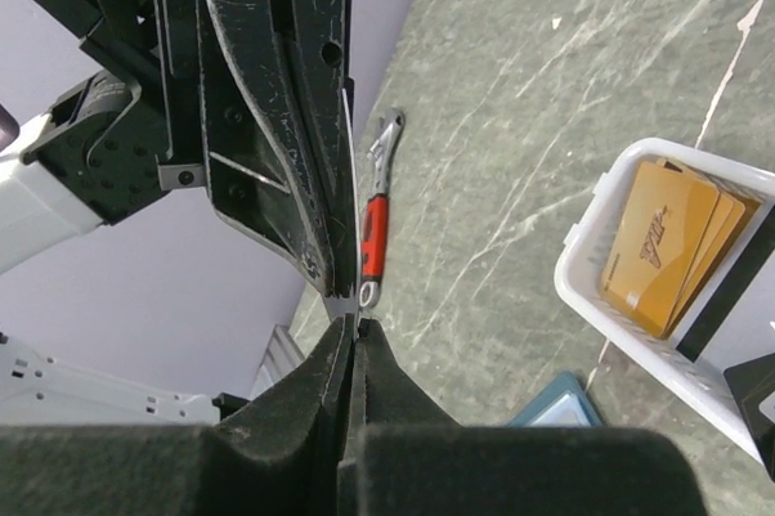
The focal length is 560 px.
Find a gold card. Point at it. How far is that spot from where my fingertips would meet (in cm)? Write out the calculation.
Where the fingertips would meet: at (356, 329), depth ≈ 14.9 cm
Gold card: at (673, 197), depth ≈ 29.5 cm
Forward = object depth - fingertip depth = 29.5 - 14.9 = 14.6 cm
Right of the fingertips ≈ 16.3 cm
Down from the fingertips ≈ -5.1 cm
Total distance = sqrt(forward^2 + right^2 + down^2) = sqrt(14.6^2 + 16.3^2 + (-5.1)^2) = 22.5 cm
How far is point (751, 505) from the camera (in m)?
0.26
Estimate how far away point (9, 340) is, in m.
0.43
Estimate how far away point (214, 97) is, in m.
0.20
